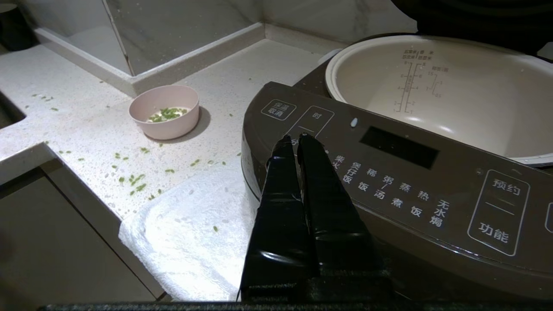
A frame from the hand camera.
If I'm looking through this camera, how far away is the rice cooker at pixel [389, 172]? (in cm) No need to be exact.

Close to 15 cm.

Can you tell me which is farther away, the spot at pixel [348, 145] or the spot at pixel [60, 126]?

The spot at pixel [60, 126], by depth.

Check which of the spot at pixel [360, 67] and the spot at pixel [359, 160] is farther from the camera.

The more distant is the spot at pixel [360, 67].

